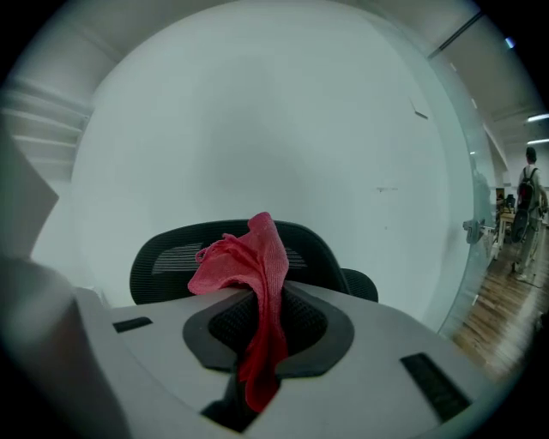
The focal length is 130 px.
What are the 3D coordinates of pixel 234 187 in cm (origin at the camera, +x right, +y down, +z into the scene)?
(-9.2, -6.8, 28.3)

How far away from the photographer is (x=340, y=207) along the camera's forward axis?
0.908 feet

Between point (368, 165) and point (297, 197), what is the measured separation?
20.0 centimetres

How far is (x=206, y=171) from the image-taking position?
11.20 inches

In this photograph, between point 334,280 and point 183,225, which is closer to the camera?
point 334,280

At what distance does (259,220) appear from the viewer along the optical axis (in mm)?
109

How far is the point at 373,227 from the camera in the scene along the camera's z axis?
0.906ft

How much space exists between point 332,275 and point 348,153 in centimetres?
28.1

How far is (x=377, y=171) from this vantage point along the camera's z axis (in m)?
0.27

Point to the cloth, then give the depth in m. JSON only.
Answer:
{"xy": [246, 257], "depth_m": 0.108}

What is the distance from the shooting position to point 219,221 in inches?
7.50

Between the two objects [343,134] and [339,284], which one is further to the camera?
[343,134]

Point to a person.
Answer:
[534, 179]

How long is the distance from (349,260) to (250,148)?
358mm

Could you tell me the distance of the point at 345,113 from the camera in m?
0.26

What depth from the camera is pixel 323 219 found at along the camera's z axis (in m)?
0.28

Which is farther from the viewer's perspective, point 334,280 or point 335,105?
point 335,105

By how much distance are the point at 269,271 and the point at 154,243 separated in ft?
0.68

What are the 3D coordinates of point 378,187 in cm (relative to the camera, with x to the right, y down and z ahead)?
(25.9, -7.5, 26.9)
